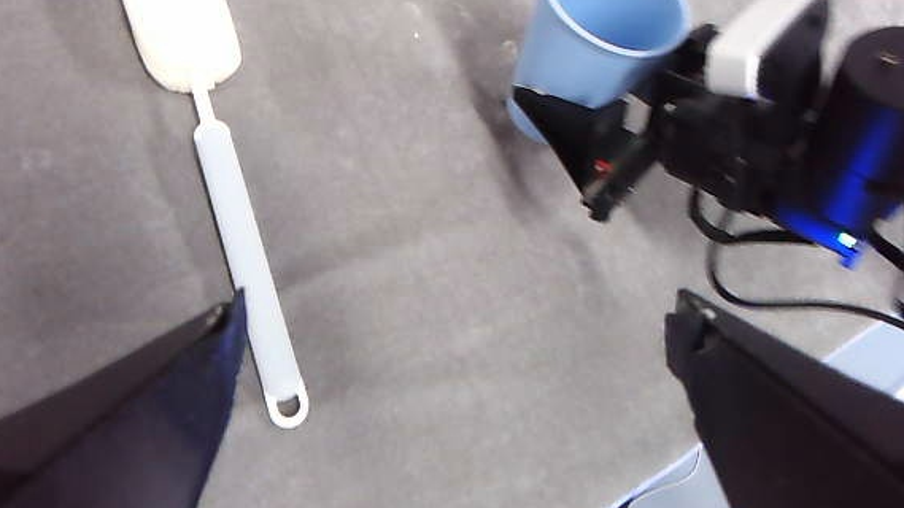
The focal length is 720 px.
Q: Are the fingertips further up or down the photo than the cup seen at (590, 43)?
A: down
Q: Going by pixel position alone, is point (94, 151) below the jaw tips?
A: no
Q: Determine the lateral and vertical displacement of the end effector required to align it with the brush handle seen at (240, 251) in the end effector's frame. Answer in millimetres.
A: left by 112 millimetres, then down by 96 millimetres
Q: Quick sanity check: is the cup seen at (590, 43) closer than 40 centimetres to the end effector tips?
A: yes
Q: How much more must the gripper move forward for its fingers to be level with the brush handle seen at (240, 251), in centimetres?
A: 21.5 centimetres
